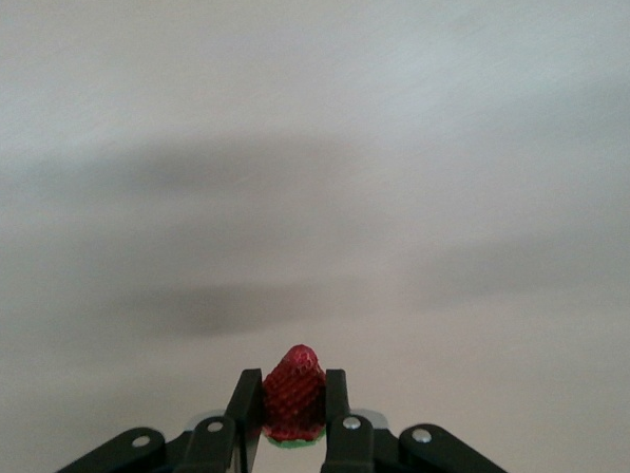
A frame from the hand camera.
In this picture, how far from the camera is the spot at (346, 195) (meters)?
About 0.265 meters.
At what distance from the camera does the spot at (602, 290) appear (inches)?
About 11.1 inches.
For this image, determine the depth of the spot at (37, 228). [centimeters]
About 27.4 centimeters.
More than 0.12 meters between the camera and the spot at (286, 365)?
Yes.
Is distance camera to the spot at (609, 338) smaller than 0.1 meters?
No.
